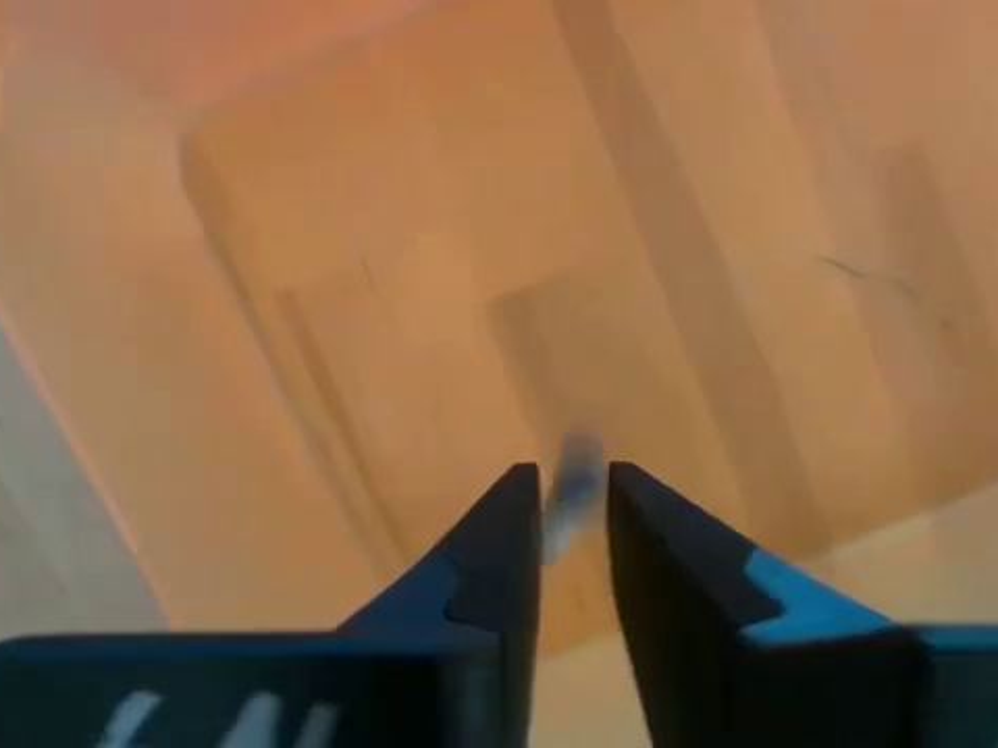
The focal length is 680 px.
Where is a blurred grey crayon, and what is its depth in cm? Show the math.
Pixel: (570, 489)
Edge pixels: (557, 562), (593, 432)
Size in the image = √((593 - 557)² + (562 - 432)²) = 135 px
Physical size ≈ 3.7 cm
Depth = focal length × physical size / size in the image = 680 × 3.7 / 135 = 18.6 cm
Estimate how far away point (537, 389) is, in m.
0.175
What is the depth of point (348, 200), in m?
0.167
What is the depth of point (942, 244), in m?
0.168
